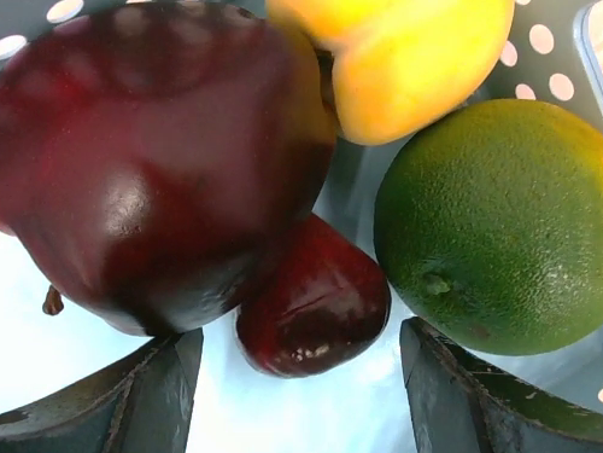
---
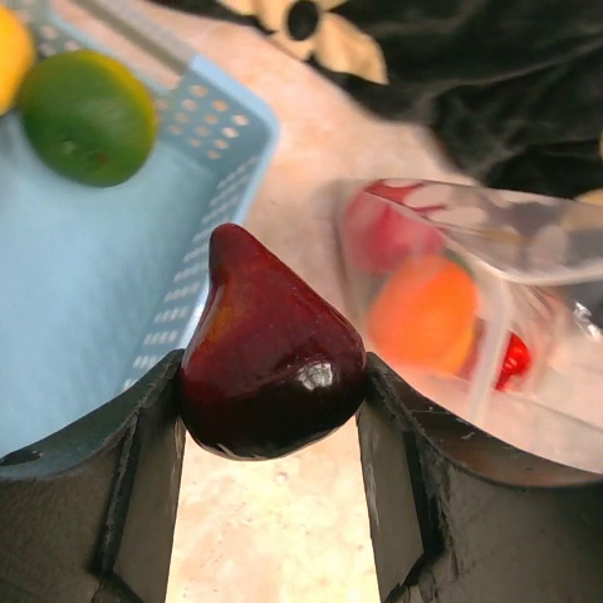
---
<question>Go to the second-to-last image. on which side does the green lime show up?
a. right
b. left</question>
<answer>a</answer>
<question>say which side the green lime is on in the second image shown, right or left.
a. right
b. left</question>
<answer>b</answer>
